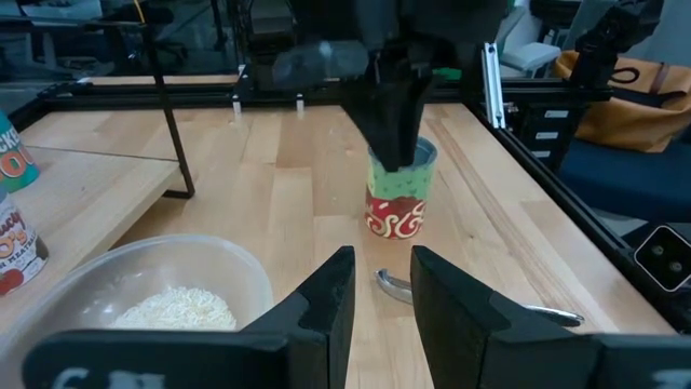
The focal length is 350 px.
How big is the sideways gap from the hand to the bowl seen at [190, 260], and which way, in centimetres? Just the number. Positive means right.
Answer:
-13.5
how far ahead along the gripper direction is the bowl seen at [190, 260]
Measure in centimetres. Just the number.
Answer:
14.4
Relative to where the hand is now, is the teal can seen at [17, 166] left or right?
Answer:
left
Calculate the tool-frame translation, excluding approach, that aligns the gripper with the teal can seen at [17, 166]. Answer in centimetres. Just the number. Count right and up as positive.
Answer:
(-31.7, -2.6)
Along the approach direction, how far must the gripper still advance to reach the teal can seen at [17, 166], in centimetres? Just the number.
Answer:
21.3
